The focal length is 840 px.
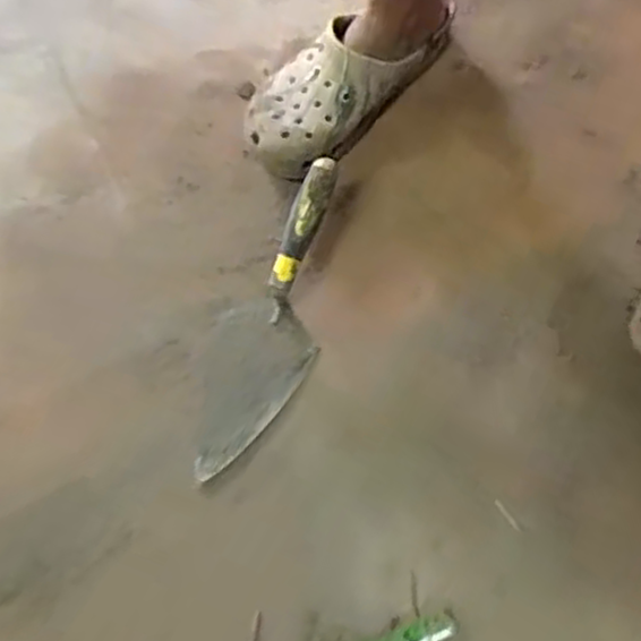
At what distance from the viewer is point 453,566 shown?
2.641ft

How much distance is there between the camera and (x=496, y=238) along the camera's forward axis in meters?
0.858

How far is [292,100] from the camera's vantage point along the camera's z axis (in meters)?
0.942

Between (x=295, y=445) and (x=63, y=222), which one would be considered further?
(x=63, y=222)

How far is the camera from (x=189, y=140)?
99.5 centimetres

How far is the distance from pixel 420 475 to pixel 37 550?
37.1 cm

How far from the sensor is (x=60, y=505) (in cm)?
83.1

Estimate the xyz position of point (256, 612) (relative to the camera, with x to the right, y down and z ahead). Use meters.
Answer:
(-0.060, 0.272, 0.798)

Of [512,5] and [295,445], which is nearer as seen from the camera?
[295,445]

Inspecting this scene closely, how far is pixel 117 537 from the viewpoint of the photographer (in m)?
0.822

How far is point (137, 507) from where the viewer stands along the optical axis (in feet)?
2.730

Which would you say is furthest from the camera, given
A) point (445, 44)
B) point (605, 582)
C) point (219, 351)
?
point (445, 44)

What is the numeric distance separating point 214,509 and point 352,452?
0.477ft

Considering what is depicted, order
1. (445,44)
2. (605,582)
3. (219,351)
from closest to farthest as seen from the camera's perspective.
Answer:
(605,582) → (219,351) → (445,44)

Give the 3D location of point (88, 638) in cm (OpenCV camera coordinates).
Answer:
(-21.3, 29.3, 79.4)

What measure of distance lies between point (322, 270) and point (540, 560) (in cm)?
36.7

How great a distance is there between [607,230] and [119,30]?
2.102 feet

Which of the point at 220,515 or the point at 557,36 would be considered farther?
the point at 557,36

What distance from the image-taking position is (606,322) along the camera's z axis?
86.6 centimetres

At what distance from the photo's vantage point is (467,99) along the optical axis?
91.9 centimetres

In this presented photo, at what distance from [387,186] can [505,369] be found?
23.5cm

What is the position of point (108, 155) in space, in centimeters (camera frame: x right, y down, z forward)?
(-24.7, -19.2, 98.9)

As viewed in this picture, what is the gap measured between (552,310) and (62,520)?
0.527 m
